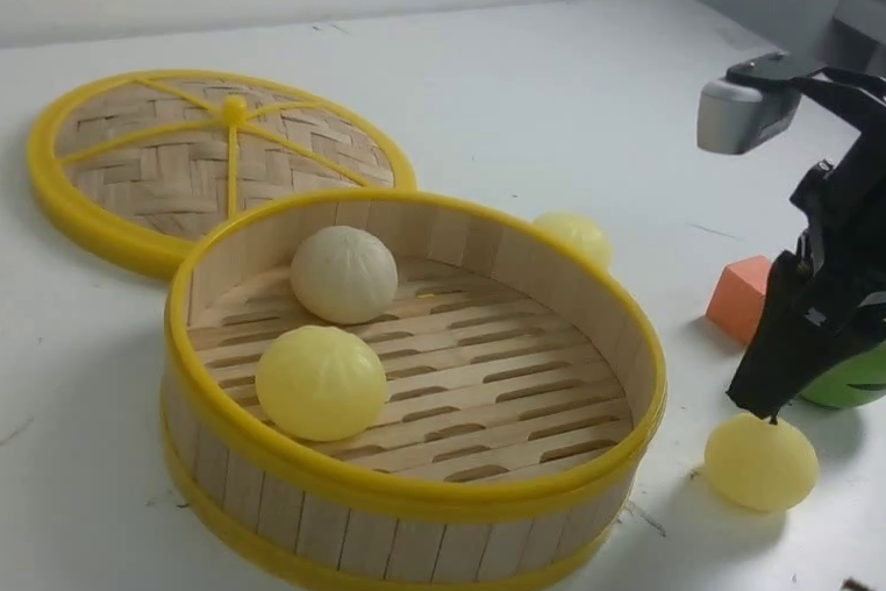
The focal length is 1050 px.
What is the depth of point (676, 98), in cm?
95.7
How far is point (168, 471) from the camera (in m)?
0.46
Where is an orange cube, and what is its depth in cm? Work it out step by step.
Position in the image: (740, 298)
Edges: (726, 334), (751, 258)
Span in pixels = √((751 − 726)² + (334 − 258)²) = 80 px
True span ≈ 4.8 cm
Depth = focal length × true span / span in pixels = 1050 × 4.8 / 80 = 63.0 cm
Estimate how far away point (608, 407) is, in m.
0.51
